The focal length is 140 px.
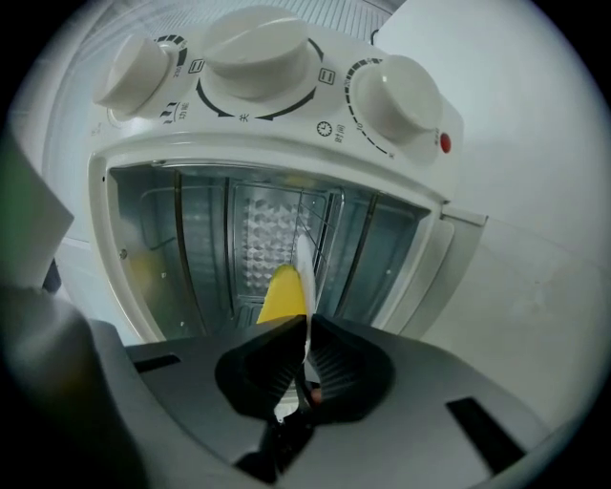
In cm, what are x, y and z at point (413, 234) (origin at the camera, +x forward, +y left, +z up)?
(10.2, -8.7, 0.8)

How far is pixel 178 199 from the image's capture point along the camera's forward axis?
97 mm

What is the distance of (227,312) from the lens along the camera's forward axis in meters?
0.289

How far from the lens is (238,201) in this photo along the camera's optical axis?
26.3 centimetres

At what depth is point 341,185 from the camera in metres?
0.074

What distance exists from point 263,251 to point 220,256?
0.094 meters

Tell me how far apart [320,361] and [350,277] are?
0.105m

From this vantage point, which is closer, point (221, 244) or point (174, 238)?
point (174, 238)

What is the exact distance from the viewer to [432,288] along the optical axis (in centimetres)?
8.8

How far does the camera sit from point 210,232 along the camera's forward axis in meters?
0.233

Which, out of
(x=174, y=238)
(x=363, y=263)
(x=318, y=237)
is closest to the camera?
(x=174, y=238)

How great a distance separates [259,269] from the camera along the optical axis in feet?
1.088

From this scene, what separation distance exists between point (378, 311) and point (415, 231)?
0.097m

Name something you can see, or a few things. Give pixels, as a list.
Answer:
- yellow food (284, 294)

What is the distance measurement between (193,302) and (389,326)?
22.4cm

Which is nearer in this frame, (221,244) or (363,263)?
(363,263)

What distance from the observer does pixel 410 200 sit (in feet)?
0.245

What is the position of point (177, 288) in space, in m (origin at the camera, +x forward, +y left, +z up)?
(0.118, 0.137, -0.047)
